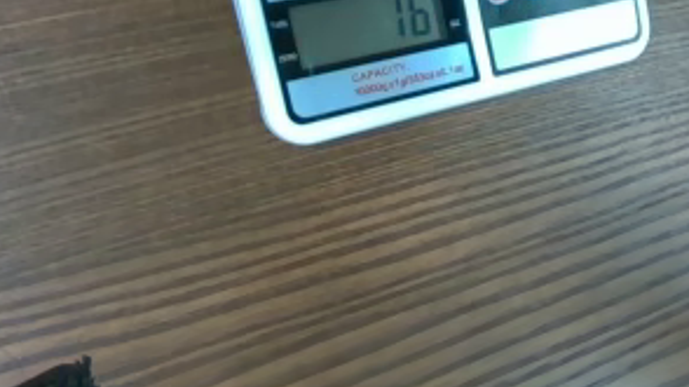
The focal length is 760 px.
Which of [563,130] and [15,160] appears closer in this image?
[15,160]

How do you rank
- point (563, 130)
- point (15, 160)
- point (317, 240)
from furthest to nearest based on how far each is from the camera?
point (563, 130) > point (317, 240) > point (15, 160)

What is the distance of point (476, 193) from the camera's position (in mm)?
272

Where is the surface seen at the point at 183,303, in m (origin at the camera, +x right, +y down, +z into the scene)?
(-0.048, 0.033, 0.247)

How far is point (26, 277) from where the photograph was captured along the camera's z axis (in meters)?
0.24

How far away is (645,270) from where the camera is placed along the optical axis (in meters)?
0.29

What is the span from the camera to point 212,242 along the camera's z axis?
249mm

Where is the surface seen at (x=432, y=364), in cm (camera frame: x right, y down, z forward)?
(3.1, 5.9, 26.8)

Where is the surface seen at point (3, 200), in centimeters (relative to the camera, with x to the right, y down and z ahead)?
(-9.5, 0.1, 23.5)

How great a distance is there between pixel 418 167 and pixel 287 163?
0.05 meters

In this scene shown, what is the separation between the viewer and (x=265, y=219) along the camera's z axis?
25.4 cm

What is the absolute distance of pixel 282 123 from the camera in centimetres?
24.0

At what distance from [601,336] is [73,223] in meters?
0.19

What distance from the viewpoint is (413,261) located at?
0.874 feet

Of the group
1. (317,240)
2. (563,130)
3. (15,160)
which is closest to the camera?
(15,160)

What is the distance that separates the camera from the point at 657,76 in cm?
29.4

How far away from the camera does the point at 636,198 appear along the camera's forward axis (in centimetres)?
29.1

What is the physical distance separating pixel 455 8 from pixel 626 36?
0.237 feet

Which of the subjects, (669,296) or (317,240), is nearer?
(317,240)

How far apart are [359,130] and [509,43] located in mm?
60

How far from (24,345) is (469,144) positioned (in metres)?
0.15

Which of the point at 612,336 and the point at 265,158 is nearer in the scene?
the point at 265,158

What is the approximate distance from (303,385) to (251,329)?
0.99 inches
